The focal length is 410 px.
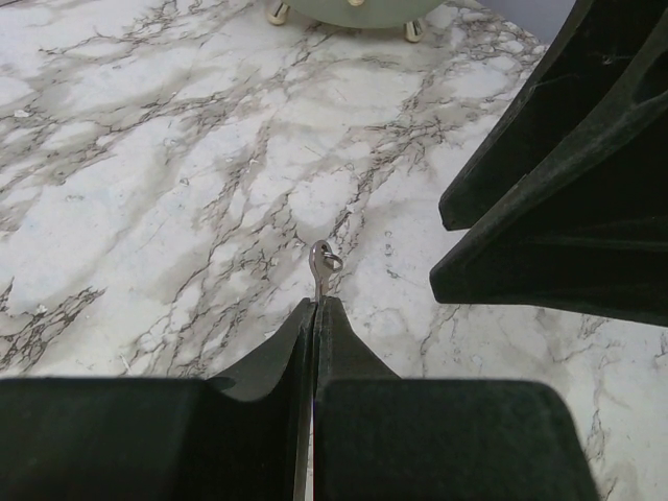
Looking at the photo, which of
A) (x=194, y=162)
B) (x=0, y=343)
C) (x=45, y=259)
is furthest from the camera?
(x=194, y=162)

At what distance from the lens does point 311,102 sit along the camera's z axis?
0.39 metres

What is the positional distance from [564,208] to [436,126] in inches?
12.65

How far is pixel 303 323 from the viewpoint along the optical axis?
114 mm

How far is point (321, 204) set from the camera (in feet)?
1.08

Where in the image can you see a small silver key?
[326, 260]

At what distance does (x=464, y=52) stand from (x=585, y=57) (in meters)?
0.40

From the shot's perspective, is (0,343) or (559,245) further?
(0,343)

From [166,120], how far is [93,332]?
0.19 meters

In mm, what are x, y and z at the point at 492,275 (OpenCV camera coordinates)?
(44, 5, 118)

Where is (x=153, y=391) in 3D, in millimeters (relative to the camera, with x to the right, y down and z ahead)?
(-15, 11, 33)

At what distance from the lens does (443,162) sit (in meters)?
0.37

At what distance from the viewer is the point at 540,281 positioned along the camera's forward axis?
0.375 feet

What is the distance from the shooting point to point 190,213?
0.31 metres

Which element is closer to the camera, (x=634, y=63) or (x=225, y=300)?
(x=634, y=63)

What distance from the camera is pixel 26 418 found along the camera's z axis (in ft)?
0.10

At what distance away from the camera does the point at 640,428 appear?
0.903ft

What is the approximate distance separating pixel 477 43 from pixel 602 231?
464 millimetres
